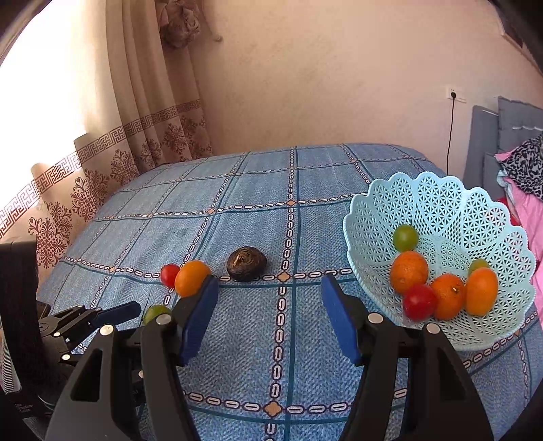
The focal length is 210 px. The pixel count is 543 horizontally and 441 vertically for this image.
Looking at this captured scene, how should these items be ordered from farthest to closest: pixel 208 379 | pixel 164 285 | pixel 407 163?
pixel 407 163 > pixel 164 285 > pixel 208 379

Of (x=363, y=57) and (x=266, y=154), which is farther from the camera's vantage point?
(x=363, y=57)

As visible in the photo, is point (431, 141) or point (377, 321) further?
point (431, 141)

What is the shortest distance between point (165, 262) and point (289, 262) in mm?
159

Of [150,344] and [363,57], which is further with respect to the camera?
[363,57]

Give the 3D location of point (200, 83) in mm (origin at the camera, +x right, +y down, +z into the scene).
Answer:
(-390, -794, 939)

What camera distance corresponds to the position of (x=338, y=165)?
38.0 cm

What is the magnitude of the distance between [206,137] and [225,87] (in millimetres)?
315

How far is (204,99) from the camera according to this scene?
100.1cm

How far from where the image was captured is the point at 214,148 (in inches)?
46.63

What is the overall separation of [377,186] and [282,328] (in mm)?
180

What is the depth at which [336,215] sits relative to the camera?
0.27 m

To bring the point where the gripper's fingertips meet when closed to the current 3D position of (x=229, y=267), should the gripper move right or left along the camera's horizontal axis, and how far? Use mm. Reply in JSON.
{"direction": "left", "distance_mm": 41}

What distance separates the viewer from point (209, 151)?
3.762 ft

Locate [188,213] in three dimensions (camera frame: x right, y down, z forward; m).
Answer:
(-0.135, -0.018, 0.331)

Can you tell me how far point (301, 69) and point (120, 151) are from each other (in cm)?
91.1

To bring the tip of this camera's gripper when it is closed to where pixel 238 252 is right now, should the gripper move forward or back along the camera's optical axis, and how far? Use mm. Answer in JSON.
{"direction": "forward", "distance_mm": 84}

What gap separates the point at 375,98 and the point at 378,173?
0.89 metres

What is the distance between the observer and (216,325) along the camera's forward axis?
0.17 meters

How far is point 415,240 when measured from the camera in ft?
0.58

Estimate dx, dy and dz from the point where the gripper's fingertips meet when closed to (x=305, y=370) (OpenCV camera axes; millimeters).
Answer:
(27, 76, 1)

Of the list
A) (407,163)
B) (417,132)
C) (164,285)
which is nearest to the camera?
(164,285)

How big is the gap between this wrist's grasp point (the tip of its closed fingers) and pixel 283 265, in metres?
0.09

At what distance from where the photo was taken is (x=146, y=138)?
0.64 meters

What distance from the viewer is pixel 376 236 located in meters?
0.20

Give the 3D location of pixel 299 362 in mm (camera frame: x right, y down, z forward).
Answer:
(24, 108, 137)

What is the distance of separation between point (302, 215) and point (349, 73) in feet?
3.29
